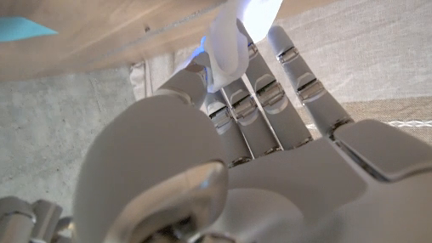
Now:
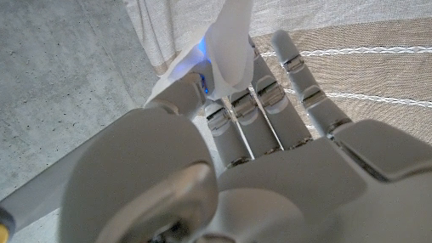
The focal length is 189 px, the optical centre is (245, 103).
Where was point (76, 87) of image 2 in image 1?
[68, 162]
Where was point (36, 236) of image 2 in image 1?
out of view
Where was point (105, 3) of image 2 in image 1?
[115, 86]
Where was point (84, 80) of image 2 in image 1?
[78, 154]
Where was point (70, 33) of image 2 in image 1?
[77, 110]
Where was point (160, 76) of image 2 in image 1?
hidden
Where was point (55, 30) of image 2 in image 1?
[65, 107]
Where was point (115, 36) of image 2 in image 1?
[118, 113]
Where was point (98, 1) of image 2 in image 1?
[109, 84]
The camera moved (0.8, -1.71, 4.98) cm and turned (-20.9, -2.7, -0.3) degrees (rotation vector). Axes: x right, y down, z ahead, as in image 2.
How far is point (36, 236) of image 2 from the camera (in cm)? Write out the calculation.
In image 1: out of view, so can't triangulate
Estimated depth ≈ 66.7 cm
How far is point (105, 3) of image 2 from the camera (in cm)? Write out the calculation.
In image 1: (115, 86)
Lens distortion: small, but non-square pixels can throw off triangulation
Estimated depth ≈ 75.1 cm
